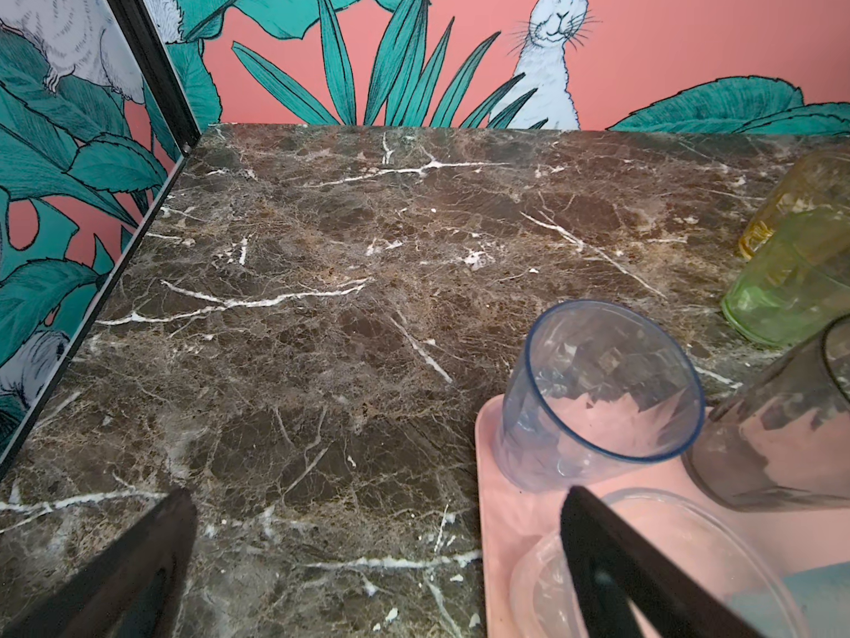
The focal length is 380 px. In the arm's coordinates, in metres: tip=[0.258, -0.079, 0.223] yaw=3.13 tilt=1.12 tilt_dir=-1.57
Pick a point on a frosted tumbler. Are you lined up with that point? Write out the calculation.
Frosted tumbler: pixel (812, 440)
Spot straight below the gripper: (374, 569)
Offset right in the picture: about 0.232 m
Offset up in the picture: about 0.045 m
Picture right, in the arm's axes = (cos(yaw), sin(yaw)) = (cos(3.13), sin(3.13)) = (-1.000, 0.012)
Picture up, in the arm's axes = (-sin(yaw), cos(yaw)) = (-0.012, -1.000)
Move = offset right * picture right + offset up * picture up = 0.232 * (-1.000, 0.012) + 0.045 * (-0.012, -1.000) = (-0.233, -0.042) m
Target = tip + move = (0.258, -0.079) + (-0.233, -0.042) = (0.025, -0.121) m
Length of the move = sqrt((-0.233)^2 + (-0.042)^2) = 0.237 m
Lined up (within 0.02 m)? 0.237 >= 0.02, so no
